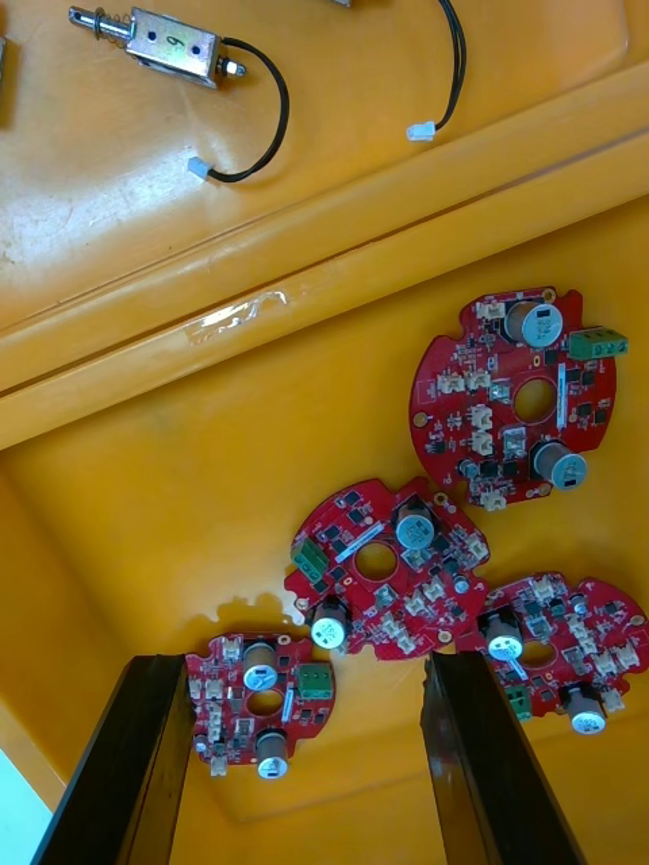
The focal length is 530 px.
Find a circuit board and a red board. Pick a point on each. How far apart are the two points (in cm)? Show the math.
Circuit board: at (425, 599), depth ≈ 24.6 cm
Red board: at (611, 619), depth ≈ 24.8 cm
Offset across the image ≈ 9.0 cm
Depth offset = 24.8 - 24.6 = 0.2 cm
Distance = √(offset across the image² + depth offset²) = √(9.0² + 0.2²) = 9.0 cm
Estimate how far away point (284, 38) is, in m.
0.185
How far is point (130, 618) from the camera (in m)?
0.267
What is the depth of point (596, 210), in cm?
14.3
